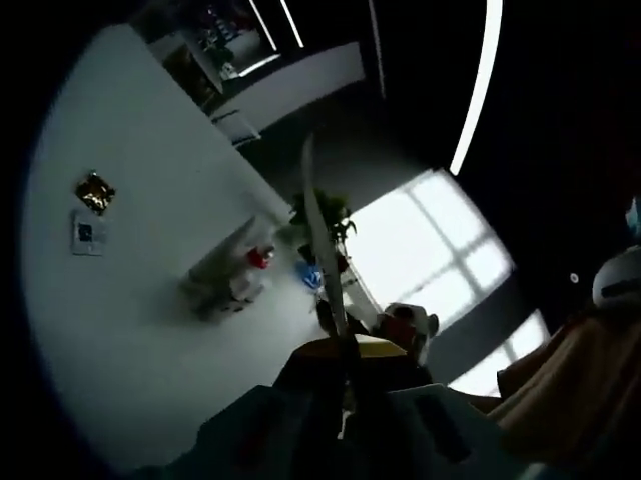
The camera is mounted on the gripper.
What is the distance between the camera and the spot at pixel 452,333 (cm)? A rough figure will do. 195 centimetres
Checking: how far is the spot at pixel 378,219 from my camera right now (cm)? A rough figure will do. 253 centimetres
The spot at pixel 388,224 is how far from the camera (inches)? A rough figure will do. 98 inches
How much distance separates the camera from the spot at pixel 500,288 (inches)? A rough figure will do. 76 inches
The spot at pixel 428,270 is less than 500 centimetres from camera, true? yes
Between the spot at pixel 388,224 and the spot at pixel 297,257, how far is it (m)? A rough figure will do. 1.65 metres
